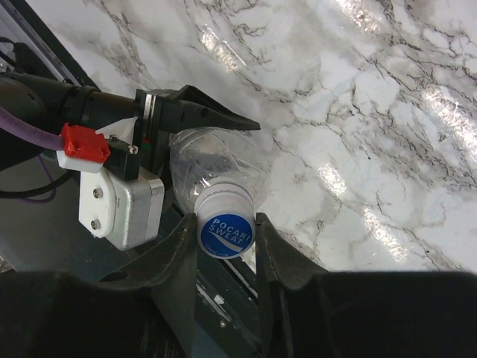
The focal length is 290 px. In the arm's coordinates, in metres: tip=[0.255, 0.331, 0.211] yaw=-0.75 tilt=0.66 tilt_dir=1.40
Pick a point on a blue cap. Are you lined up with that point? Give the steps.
Blue cap: at (226, 236)
Spot straight below the gripper: (228, 219)
Offset right in the picture ≈ 0.003 m
Offset up in the picture ≈ -0.004 m
Picture right, in the arm's axes = (cos(yaw), sin(yaw)) = (cos(-0.75), sin(-0.75)) = (0.732, -0.682)
Picture up, in the arm's axes = (-sin(yaw), cos(yaw)) = (0.682, 0.732)
Move = offset right × picture right + offset up × picture up = 0.003 × (0.732, -0.682) + (-0.004) × (0.682, 0.732) = (-0.001, -0.005) m
Target = tip + move = (0.255, 0.331) + (-0.001, -0.005) = (0.254, 0.326) m
Length of the move = √((-0.001)² + (-0.005)²) = 0.005 m
Lined up (within 0.02 m)? 0.005 < 0.02, so yes
